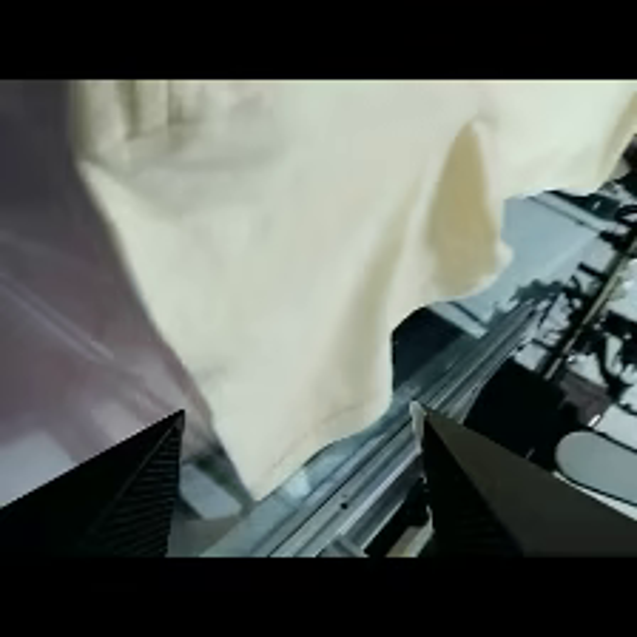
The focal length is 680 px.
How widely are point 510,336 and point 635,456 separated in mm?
177

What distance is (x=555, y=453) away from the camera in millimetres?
677

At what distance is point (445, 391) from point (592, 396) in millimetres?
2575

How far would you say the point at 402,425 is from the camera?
56.4 cm

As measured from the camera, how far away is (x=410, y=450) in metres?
0.55

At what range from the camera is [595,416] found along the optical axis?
116.26 inches

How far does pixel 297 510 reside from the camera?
1.487 feet

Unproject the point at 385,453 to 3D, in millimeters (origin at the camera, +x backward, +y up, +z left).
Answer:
(-529, -96, -68)

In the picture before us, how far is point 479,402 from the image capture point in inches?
28.16

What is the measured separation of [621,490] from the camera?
2.097ft

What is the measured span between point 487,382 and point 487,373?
0.01m

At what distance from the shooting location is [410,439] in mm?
557

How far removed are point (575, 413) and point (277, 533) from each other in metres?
0.40

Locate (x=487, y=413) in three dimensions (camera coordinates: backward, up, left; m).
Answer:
(-0.714, -0.088, -0.199)

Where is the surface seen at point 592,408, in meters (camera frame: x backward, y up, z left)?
(-2.956, -0.341, -1.281)

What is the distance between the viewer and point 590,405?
9.699ft

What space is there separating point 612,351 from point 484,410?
236.4cm

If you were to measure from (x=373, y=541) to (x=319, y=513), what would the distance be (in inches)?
8.66
